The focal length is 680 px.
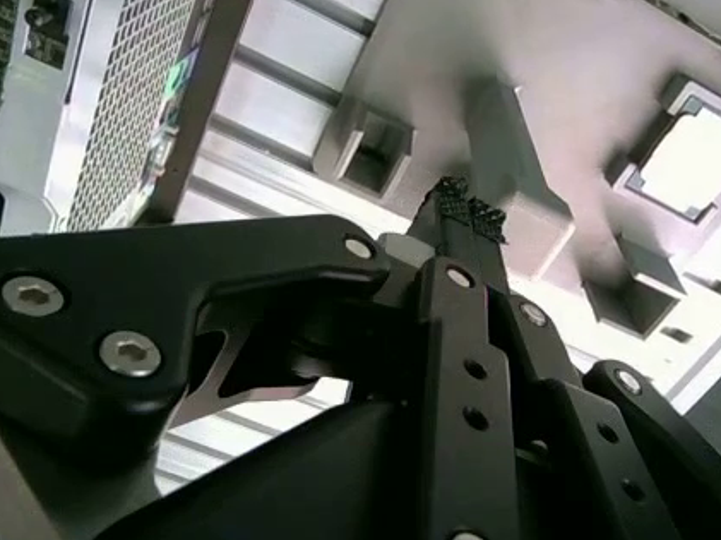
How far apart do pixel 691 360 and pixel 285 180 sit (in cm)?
27.9

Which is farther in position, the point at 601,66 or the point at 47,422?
the point at 601,66

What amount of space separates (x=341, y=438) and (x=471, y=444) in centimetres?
1.5

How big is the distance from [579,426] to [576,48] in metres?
0.277

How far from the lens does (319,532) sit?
67mm

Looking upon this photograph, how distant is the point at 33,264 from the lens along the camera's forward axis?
0.265 ft

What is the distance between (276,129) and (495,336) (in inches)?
10.55

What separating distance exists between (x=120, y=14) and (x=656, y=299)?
0.298 m

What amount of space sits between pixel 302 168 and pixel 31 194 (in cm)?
19.0

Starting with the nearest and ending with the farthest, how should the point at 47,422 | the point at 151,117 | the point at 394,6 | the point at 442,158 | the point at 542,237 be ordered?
the point at 47,422 < the point at 542,237 < the point at 151,117 < the point at 394,6 < the point at 442,158

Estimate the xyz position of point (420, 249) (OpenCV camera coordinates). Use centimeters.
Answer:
(1.2, -0.4, 13.9)

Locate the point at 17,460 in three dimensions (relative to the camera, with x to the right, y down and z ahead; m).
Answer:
(-0.036, 0.020, 0.072)

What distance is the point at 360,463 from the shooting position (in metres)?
0.079

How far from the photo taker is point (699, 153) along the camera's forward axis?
33.1 cm

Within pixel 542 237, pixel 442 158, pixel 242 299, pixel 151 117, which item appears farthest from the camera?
pixel 442 158

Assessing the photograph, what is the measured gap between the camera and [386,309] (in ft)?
0.370

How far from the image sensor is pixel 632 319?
14.75 inches

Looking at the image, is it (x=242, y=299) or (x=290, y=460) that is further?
(x=242, y=299)

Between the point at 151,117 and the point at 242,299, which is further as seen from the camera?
the point at 151,117

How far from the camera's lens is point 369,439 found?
8.3 centimetres

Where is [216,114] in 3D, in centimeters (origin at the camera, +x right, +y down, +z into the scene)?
(-7.5, -8.2, 36.4)

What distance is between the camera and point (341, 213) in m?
0.388

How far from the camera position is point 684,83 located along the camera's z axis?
12.57 inches
